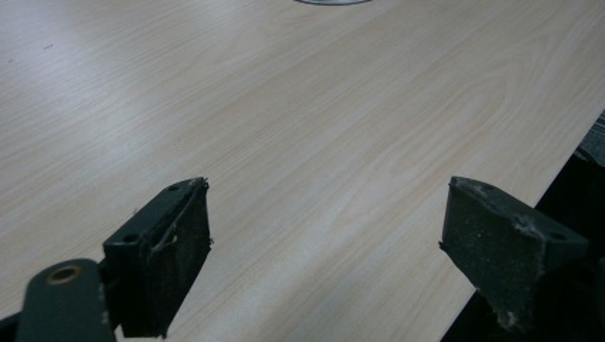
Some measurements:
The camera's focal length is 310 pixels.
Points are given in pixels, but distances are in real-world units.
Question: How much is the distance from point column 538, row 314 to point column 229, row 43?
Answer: Estimated: 286 mm.

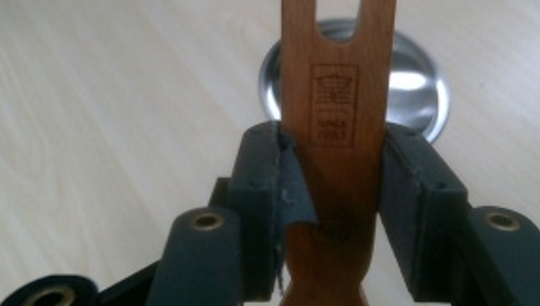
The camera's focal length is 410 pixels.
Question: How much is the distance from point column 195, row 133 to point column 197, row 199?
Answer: Estimated: 51 mm.

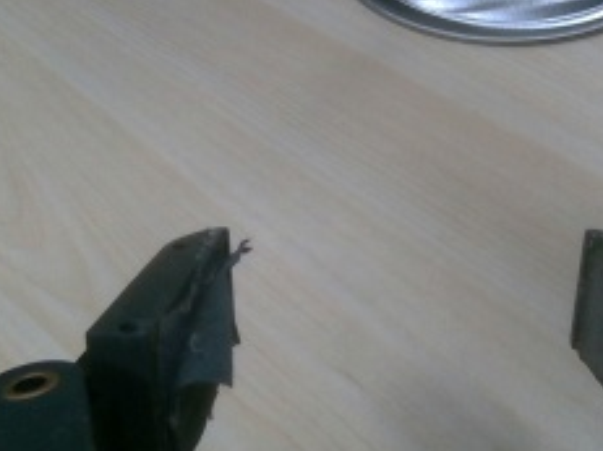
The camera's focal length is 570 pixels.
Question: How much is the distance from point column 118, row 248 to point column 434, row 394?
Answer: Estimated: 105 mm.

